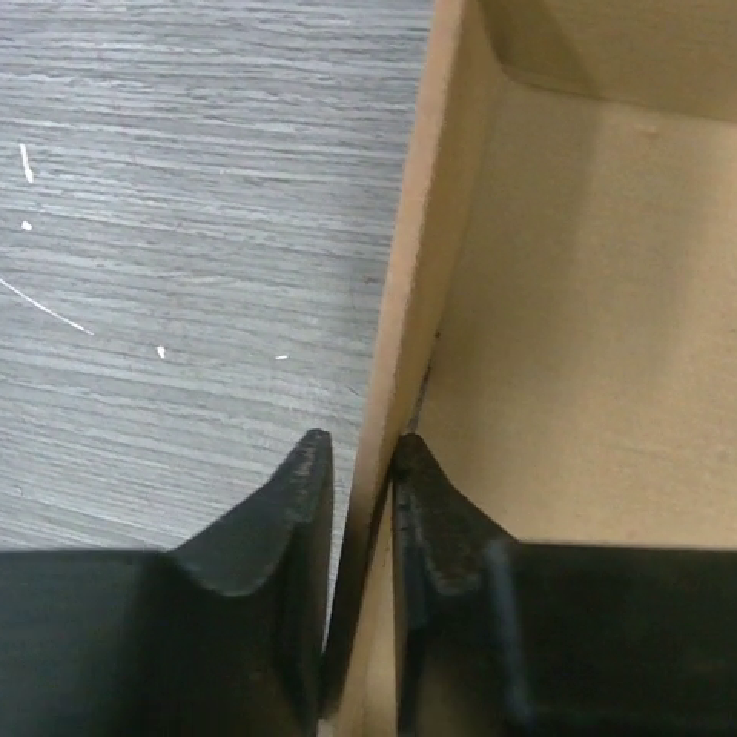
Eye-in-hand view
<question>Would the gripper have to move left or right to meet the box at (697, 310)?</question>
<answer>right</answer>
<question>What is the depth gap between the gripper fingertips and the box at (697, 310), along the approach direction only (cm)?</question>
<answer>2.1</answer>
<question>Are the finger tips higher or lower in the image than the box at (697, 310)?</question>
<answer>lower</answer>
